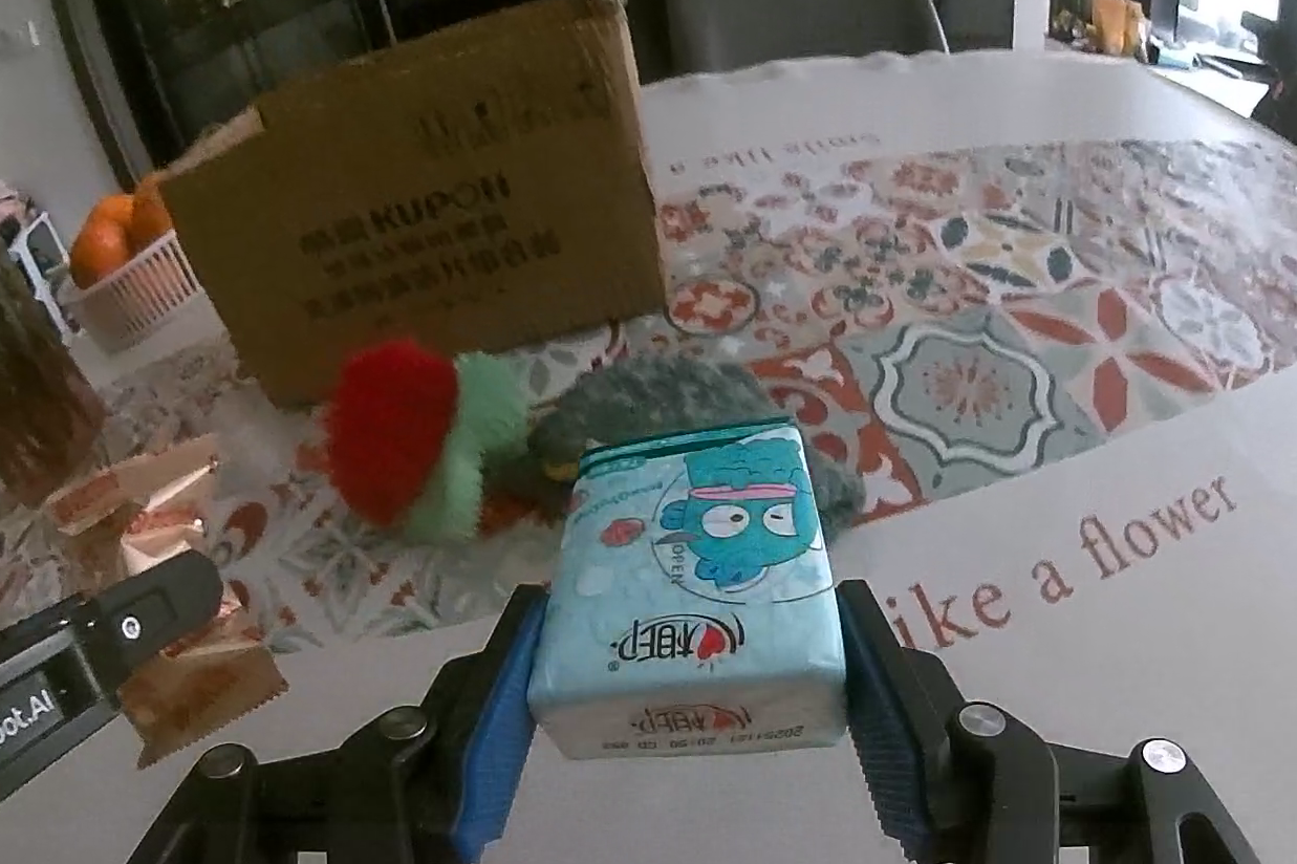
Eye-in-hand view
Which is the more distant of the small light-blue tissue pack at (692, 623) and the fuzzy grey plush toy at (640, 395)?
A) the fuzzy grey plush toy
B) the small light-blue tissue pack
A) the fuzzy grey plush toy

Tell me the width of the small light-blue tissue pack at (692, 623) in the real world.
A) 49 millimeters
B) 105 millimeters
A) 49 millimeters

